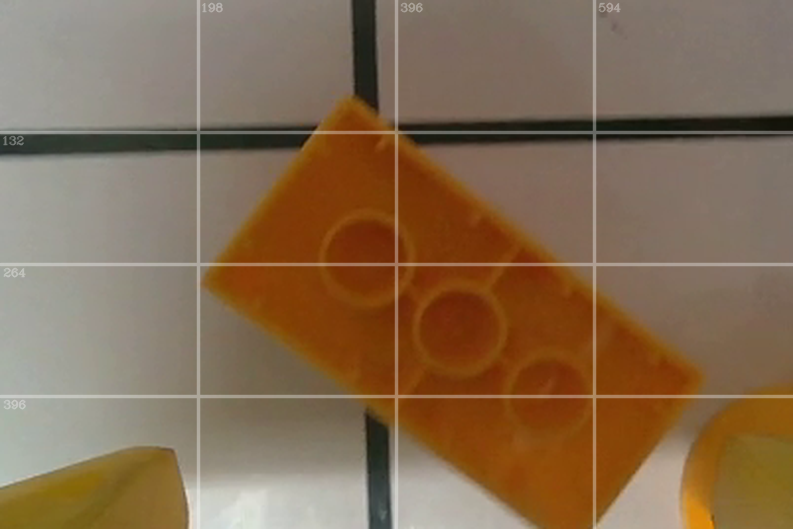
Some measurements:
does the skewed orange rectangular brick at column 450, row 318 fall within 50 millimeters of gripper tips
yes
